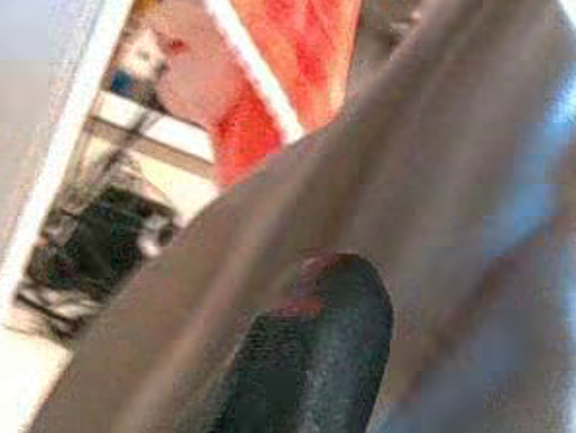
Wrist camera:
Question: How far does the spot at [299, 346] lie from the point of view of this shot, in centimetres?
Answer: 7.5cm

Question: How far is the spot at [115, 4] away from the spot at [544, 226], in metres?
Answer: 0.258m

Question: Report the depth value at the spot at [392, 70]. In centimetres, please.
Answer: 12.8cm

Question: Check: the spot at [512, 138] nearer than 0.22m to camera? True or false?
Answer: True

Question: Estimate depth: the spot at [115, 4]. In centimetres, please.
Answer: 33.0cm

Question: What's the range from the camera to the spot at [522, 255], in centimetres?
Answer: 11.2cm

